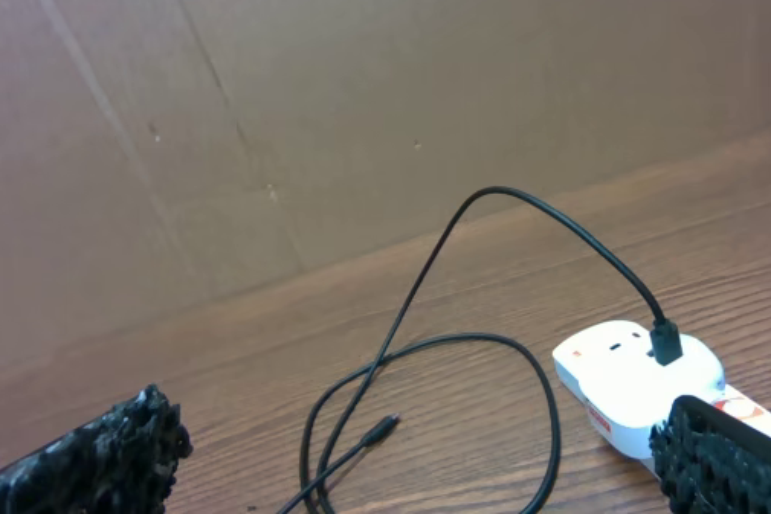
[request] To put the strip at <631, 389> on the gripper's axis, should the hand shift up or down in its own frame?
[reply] down
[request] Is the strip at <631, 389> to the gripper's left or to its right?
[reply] right
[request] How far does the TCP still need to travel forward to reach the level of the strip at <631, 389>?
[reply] roughly 5.2 in
